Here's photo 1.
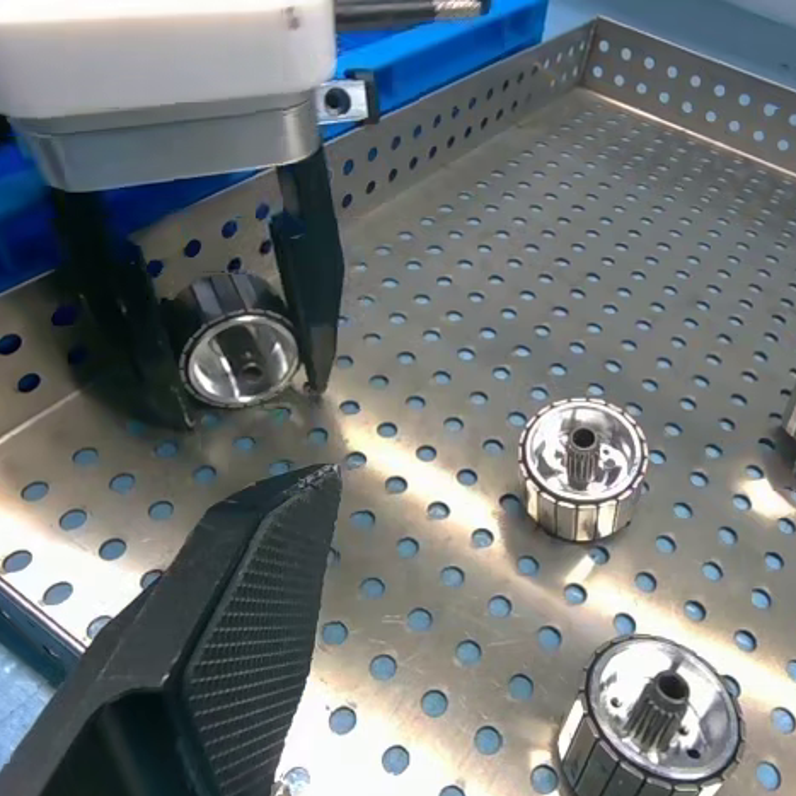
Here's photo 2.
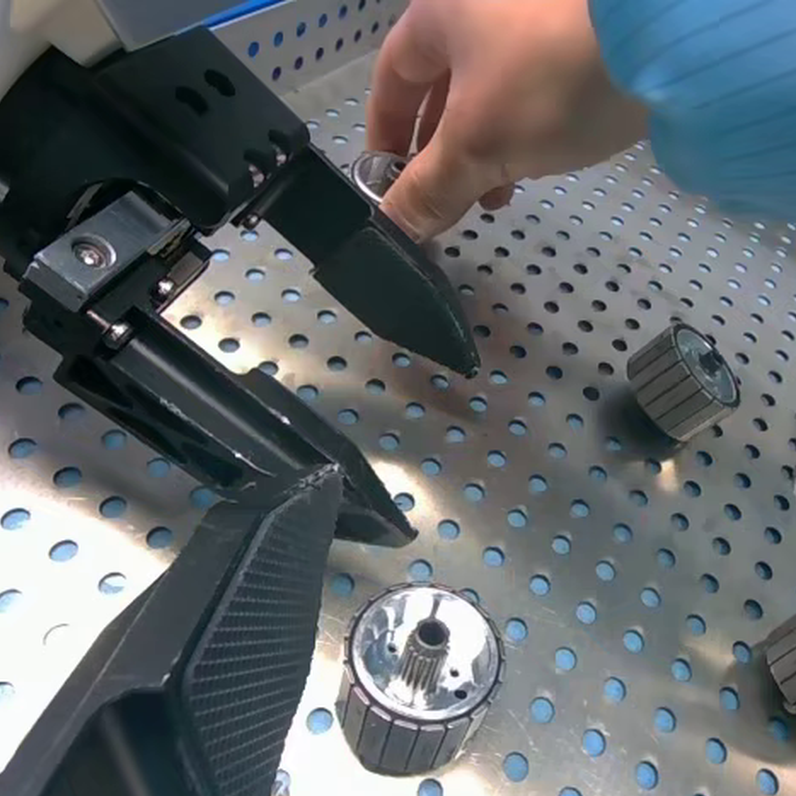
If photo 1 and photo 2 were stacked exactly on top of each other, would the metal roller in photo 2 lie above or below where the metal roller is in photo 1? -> below
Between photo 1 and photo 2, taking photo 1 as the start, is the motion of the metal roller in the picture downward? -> yes
